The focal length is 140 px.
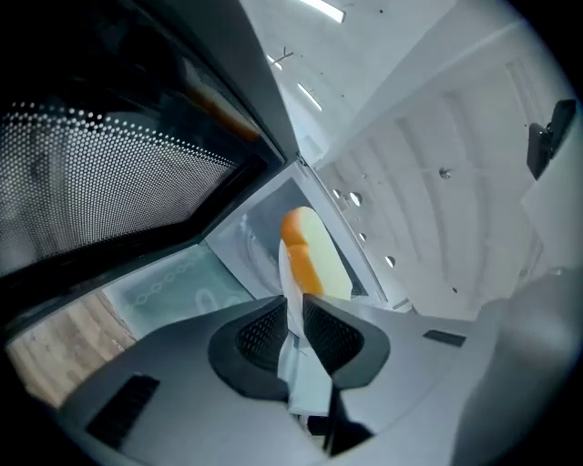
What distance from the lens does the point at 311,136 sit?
3938mm

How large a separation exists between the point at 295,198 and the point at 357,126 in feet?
7.585

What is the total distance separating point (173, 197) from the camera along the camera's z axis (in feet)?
0.359

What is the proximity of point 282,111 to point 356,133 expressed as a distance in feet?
8.912

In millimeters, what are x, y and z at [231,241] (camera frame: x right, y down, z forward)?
(-118, 24, 257)

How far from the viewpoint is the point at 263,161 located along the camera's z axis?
143 mm

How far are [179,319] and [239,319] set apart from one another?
0.174 m

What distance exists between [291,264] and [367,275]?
0.645 ft

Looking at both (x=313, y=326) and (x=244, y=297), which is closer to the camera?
(x=313, y=326)

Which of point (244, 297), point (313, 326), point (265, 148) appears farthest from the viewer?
point (244, 297)

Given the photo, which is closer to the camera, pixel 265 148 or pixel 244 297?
pixel 265 148

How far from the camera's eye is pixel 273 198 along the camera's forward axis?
226 mm

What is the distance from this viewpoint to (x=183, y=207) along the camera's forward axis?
137 millimetres

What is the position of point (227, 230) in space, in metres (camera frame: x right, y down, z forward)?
(-0.123, 0.003, 0.247)

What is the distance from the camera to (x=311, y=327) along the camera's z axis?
0.281 ft

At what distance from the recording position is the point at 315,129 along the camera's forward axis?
3756 mm

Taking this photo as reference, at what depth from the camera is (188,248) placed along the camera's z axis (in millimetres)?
219
